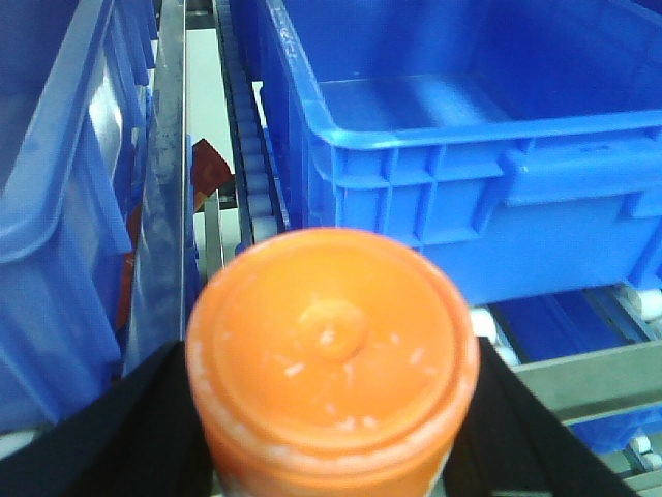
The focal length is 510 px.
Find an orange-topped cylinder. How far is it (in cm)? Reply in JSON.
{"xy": [331, 353], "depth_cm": 8.3}
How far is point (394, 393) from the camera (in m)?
0.079
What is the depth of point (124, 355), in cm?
33.9
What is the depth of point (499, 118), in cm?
61.9
